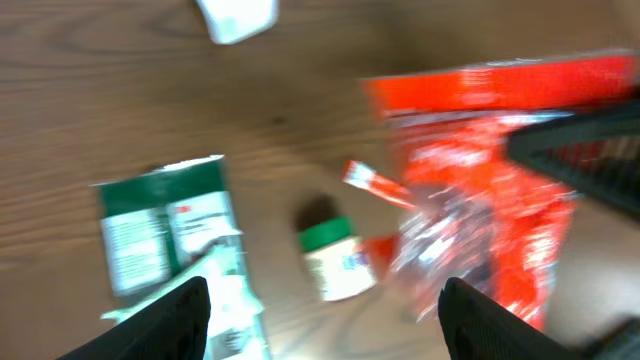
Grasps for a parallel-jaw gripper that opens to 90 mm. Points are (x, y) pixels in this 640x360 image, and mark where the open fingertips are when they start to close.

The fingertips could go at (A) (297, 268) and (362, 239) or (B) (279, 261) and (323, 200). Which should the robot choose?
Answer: A

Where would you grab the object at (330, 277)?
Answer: [[300, 272], [363, 245]]

